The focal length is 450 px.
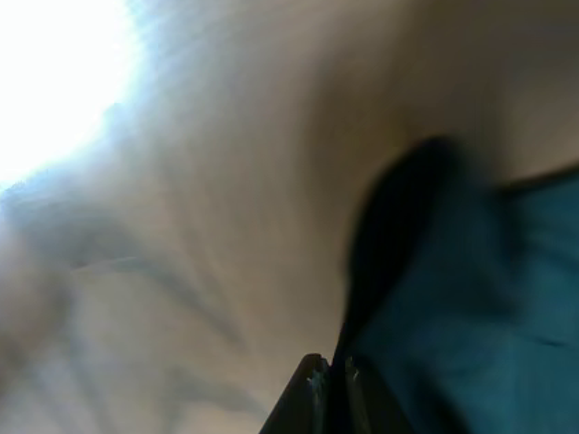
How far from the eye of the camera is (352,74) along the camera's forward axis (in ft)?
0.487

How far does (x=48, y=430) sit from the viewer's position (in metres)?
0.207

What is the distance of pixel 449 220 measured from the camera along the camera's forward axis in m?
0.177

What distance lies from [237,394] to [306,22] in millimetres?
164

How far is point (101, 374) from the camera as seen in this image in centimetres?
19.6

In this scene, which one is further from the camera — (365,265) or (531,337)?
(531,337)

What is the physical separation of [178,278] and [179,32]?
8.9 centimetres

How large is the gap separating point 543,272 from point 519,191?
4.8cm

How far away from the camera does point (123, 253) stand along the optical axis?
170mm

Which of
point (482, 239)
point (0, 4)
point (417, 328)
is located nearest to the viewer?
point (0, 4)

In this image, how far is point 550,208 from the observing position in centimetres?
18.0

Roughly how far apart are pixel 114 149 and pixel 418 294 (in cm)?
13.5

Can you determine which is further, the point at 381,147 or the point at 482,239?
the point at 482,239

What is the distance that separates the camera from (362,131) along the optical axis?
6.21 inches

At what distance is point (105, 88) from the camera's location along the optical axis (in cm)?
14.3

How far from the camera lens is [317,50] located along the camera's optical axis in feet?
0.471

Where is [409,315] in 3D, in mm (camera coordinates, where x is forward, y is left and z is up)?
(201, -55, -45)

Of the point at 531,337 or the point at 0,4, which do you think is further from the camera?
the point at 531,337

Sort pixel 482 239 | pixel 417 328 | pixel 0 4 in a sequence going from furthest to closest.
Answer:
pixel 417 328 → pixel 482 239 → pixel 0 4

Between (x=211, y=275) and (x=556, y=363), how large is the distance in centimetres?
19.3

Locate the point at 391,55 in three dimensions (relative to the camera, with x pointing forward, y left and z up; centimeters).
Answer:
(14.7, -3.4, 5.4)

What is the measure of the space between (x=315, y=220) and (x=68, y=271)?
0.092 metres

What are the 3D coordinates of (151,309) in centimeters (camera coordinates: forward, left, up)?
(18.3, 5.4, -3.7)
